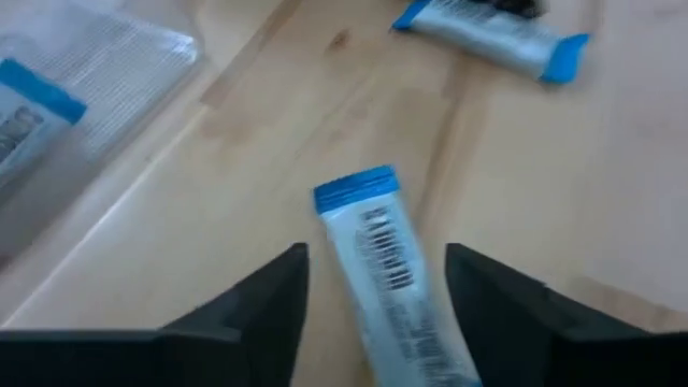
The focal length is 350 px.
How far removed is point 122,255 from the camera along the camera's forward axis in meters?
0.14

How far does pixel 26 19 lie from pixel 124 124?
121mm

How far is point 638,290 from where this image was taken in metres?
0.12

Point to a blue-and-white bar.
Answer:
(378,268)

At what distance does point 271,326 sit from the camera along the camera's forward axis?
70 millimetres

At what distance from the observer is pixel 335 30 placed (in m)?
0.19

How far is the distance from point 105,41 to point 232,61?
78 millimetres

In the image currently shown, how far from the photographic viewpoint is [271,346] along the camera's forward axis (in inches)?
2.77

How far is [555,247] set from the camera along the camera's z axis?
5.11 inches

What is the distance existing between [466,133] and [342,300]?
0.300ft

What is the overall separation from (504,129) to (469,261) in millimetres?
91

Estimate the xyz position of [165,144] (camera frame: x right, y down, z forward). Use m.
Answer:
(-0.084, -0.024, 0.160)

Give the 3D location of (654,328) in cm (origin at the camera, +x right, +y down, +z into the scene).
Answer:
(10.3, 4.4, 11.5)

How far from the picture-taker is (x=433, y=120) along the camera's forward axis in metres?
0.16

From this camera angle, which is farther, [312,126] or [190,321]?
[312,126]

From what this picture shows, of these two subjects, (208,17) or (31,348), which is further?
(208,17)

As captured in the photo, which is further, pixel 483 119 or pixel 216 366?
pixel 483 119

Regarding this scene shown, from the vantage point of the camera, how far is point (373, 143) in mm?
156
